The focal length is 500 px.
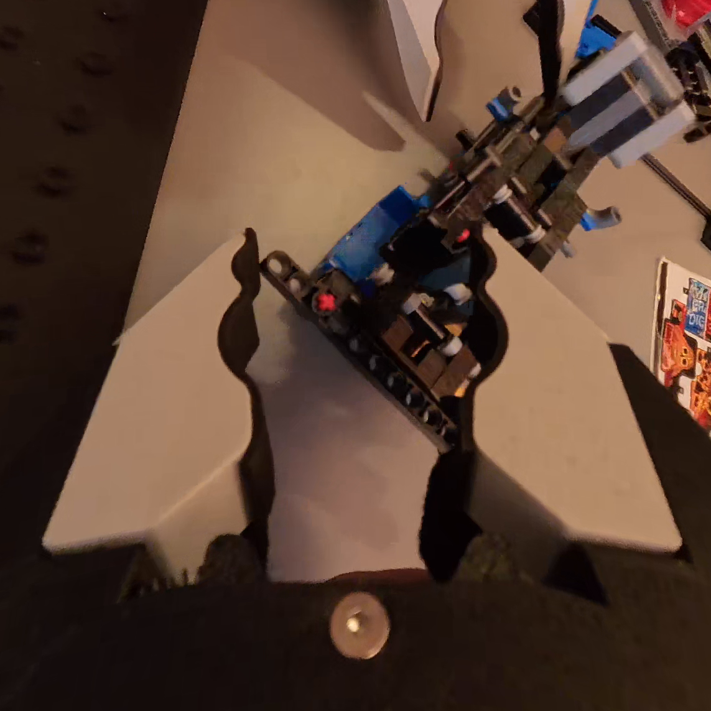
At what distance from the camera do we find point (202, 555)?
0.239 ft

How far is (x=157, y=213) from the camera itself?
6.88 inches

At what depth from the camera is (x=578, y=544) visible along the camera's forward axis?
0.065 m

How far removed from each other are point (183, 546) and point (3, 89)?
151mm

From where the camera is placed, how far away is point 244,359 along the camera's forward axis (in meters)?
0.104

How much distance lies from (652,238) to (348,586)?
0.955 ft

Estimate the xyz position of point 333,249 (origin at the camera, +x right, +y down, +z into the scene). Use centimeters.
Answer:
(-0.8, -4.3, 19.1)

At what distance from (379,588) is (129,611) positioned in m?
0.025

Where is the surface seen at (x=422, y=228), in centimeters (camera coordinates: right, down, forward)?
(2.2, -4.2, 15.5)

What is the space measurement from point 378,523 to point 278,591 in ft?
0.471

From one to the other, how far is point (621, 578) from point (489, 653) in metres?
0.020

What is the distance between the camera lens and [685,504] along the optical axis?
0.068 metres

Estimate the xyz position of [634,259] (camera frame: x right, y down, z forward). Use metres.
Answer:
(0.154, -0.055, 0.267)

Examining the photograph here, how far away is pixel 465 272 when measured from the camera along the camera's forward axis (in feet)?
0.507

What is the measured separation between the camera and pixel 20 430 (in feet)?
0.453

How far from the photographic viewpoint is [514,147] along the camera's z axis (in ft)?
0.563

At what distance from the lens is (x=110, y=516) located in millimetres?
67
